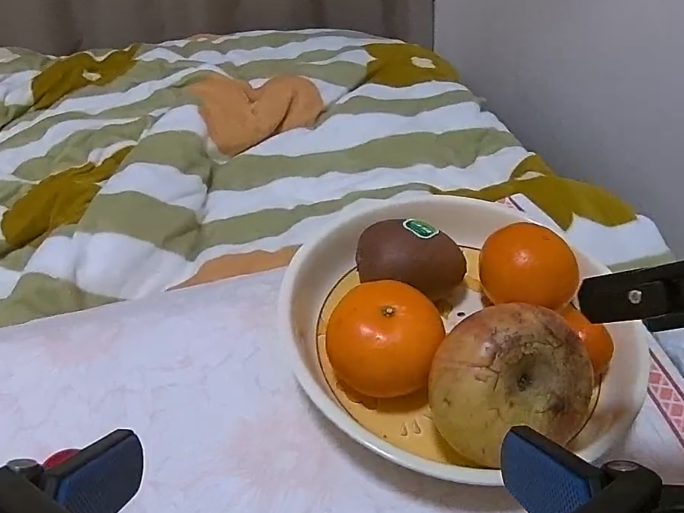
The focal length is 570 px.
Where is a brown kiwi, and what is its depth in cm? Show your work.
Location: (408, 252)
Endpoints: (357, 242), (466, 269)
Size in the image = √((466 - 357)² + (269 - 242)²) = 112 px
Real size ≈ 6.3 cm
Distance = focal length · real size / size in the image = 570 · 6.3 / 112 = 32.1 cm
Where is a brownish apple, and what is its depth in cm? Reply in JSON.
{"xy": [513, 364], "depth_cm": 21.5}
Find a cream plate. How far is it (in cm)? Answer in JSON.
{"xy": [320, 262], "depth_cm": 31.9}
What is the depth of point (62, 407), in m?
0.273
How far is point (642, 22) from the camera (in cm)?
67.0
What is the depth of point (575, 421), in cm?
21.6
